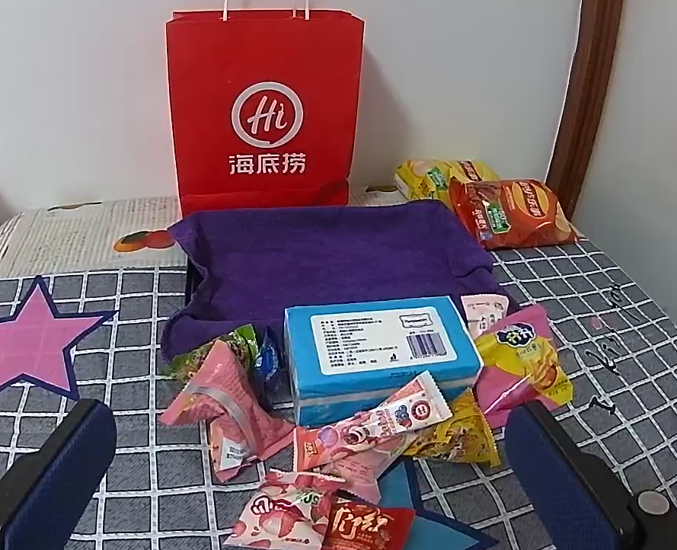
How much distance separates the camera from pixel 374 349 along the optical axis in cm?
37.7

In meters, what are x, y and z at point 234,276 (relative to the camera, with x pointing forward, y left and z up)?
(0.520, 0.116, -0.002)

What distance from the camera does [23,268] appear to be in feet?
1.618

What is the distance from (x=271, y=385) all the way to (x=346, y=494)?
105 millimetres

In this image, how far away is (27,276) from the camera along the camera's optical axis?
0.483m

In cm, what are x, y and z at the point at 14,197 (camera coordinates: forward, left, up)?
(58.8, 49.6, 11.8)

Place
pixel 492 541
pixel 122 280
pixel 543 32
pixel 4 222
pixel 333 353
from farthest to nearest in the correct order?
pixel 543 32 → pixel 4 222 → pixel 122 280 → pixel 333 353 → pixel 492 541

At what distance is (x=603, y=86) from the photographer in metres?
0.708

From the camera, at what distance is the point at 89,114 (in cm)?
56.2

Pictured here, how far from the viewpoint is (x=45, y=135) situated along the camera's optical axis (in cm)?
55.6

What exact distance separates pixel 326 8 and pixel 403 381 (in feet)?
1.642

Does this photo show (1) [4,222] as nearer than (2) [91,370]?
No

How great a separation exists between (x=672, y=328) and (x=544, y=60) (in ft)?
1.631

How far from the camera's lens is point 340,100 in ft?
1.759

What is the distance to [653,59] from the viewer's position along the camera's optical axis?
1.928ft

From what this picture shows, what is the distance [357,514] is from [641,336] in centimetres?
42.4

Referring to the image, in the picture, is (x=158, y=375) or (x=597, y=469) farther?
(x=158, y=375)

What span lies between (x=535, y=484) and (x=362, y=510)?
0.236 meters

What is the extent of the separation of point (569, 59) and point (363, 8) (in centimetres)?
41.2

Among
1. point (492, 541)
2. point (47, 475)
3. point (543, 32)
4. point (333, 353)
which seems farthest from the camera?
point (543, 32)

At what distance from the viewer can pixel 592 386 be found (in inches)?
16.76

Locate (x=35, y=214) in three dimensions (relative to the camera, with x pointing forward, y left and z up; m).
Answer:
(0.590, 0.450, 0.090)

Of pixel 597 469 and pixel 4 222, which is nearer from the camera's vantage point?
pixel 597 469
